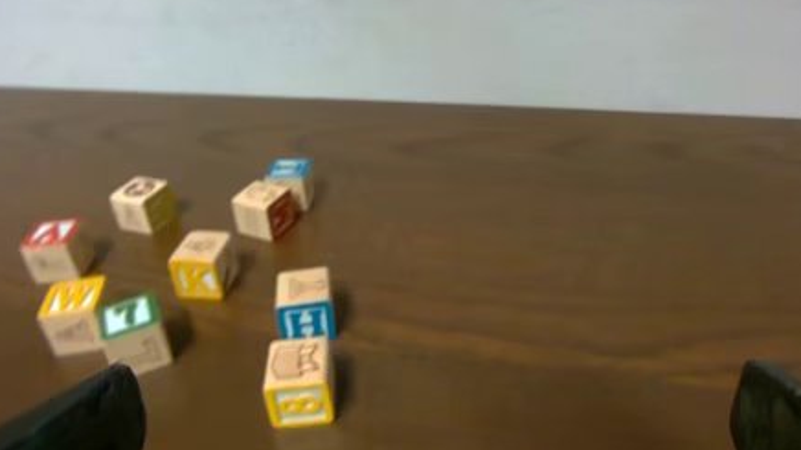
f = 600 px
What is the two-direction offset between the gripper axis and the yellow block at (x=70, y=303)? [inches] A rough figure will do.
Left: 8 in, then down: 5 in.

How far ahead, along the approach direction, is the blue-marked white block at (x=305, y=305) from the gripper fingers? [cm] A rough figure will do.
20 cm.

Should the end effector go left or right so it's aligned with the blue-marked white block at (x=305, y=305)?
Left.

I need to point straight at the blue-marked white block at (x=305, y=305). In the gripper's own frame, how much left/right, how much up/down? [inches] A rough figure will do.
Left: 3 in, then down: 5 in.

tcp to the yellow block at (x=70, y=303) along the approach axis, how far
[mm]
198 mm.

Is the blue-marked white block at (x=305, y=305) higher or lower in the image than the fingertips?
Higher.

